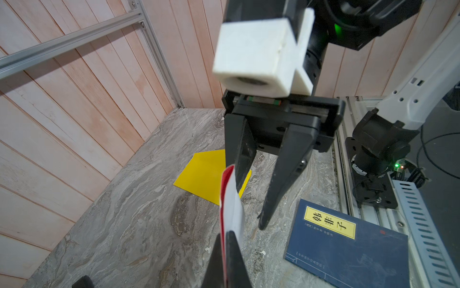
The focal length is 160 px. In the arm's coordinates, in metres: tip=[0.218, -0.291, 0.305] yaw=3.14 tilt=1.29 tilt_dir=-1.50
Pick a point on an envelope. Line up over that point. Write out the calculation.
Envelope: pixel (204, 174)
Spot straight below the gripper: below the picture
Offset right in the picture ≈ -0.135 m
Offset up in the picture ≈ 0.288 m
Picture right, in the arm's axes = (cos(yaw), sin(yaw)) = (cos(3.14), sin(3.14)) = (-1.000, 0.002)
Picture up, in the arm's axes = (-sin(yaw), cos(yaw)) = (-0.002, -1.000)
Move = offset right × picture right + offset up × picture up = -0.135 × (-1.000, 0.002) + 0.288 × (-0.002, -1.000) = (0.134, -0.288) m
New position = tip + move = (0.218, -0.291) + (0.134, -0.288) = (0.352, -0.579) m
Length of the move = √(0.134² + (-0.288)²) = 0.318 m
Lined up already (within 0.02 m)? 0.318 ≥ 0.02, so no
